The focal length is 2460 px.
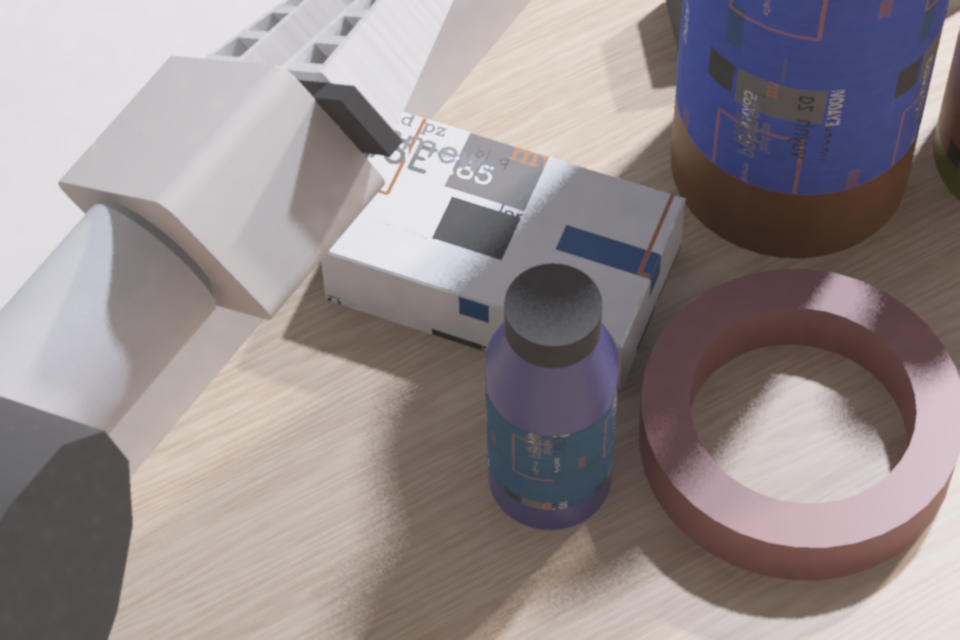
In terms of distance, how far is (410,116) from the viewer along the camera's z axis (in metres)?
0.88

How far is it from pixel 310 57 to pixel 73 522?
0.816 feet

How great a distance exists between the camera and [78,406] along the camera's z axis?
604mm

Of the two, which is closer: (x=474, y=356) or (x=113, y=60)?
(x=474, y=356)

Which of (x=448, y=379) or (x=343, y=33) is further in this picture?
(x=448, y=379)

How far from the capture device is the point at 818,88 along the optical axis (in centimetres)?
80.2

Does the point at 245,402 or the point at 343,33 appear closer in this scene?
the point at 343,33

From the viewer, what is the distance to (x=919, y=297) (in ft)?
2.88

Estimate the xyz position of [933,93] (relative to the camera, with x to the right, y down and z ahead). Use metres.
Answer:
(0.170, -0.085, 0.926)

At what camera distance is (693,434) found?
0.82 metres

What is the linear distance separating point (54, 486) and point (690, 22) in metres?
0.47

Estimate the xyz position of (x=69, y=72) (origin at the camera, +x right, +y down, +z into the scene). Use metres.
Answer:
(-0.155, -0.094, 0.933)

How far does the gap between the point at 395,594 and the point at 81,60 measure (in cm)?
25.5

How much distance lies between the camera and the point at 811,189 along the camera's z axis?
2.789 feet

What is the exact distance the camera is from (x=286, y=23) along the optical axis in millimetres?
657

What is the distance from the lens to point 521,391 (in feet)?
2.50

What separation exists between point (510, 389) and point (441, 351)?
0.10 metres
